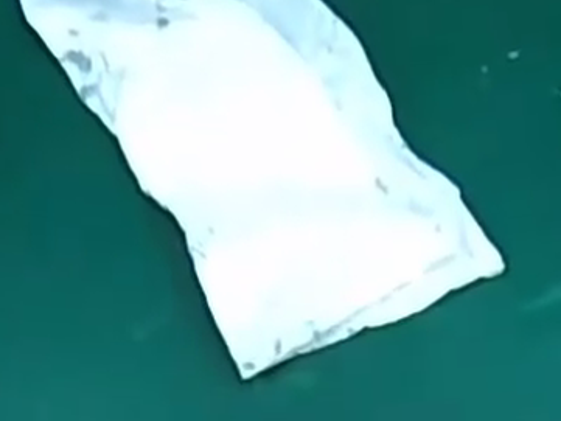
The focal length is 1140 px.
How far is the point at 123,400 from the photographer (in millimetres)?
293

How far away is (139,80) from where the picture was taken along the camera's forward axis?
1.108 ft

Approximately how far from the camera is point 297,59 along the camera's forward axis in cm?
33.2

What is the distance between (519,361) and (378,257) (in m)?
0.046

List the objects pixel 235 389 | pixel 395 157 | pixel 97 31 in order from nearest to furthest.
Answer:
pixel 235 389, pixel 395 157, pixel 97 31

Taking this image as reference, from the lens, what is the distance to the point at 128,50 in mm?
347

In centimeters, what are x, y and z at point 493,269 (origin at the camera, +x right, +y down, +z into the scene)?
(5.6, 1.6, 29.8)

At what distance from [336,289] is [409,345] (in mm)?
24

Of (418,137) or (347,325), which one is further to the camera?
(418,137)

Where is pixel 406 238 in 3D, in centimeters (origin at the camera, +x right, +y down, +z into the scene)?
(3.4, 0.7, 30.2)

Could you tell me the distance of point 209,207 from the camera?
0.301 metres

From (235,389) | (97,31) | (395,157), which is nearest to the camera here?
(235,389)

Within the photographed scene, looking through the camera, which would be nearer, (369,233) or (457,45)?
(369,233)

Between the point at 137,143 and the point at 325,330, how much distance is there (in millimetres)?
79

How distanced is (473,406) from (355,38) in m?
0.114

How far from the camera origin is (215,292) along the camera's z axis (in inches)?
11.30

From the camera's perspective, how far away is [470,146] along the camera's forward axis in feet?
1.052

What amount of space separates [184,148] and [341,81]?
0.163ft

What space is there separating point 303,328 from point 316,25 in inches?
3.91

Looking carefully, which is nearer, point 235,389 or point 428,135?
point 235,389

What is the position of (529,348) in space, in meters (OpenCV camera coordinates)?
(0.063, 0.035, 0.286)

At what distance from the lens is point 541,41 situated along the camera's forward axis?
0.347m

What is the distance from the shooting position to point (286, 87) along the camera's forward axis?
1.070ft
